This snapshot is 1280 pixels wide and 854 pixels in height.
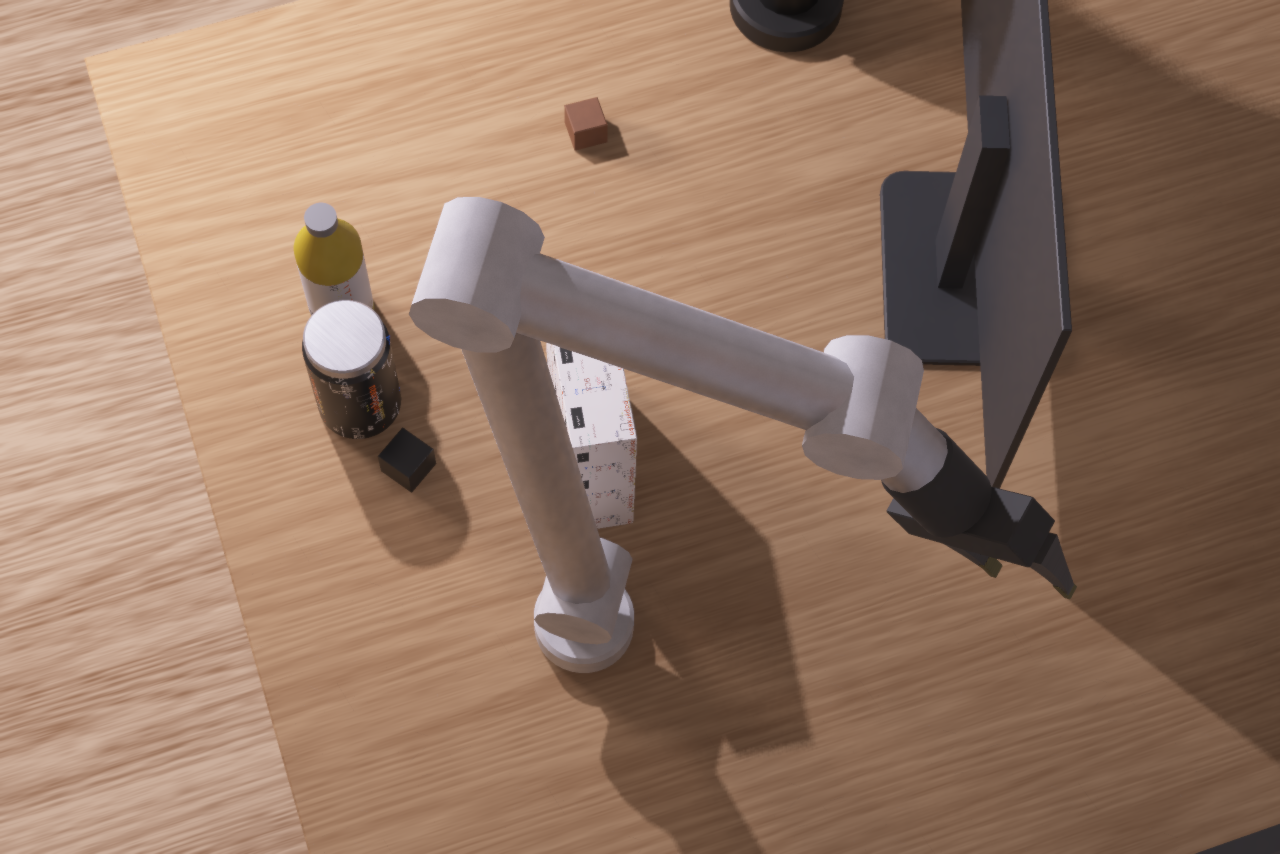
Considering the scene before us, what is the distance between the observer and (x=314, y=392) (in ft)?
6.660

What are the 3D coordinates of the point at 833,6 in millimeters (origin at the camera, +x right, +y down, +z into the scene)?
(205, -446, 2262)

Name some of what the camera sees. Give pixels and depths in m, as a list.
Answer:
- bottle (330,260): 1.999 m
- cube (586,123): 2.196 m

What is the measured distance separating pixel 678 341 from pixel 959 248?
72.9 cm

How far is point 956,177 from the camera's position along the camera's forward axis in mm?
2051

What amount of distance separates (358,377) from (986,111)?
622 millimetres

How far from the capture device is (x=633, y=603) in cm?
202.3

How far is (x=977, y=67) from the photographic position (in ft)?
6.901

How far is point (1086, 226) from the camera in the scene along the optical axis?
2199 mm

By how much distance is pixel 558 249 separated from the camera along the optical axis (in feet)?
7.140

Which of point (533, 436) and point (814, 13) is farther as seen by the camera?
point (814, 13)

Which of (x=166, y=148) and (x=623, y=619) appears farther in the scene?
(x=166, y=148)

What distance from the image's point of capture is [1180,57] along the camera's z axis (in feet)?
7.500

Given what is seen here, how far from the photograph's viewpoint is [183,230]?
7.141 feet

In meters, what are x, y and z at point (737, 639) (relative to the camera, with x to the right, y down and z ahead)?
(0.092, 0.200, 2.011)

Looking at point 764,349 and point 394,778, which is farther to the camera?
point 394,778

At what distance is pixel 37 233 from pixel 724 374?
6.774ft

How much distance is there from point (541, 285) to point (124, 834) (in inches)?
68.08
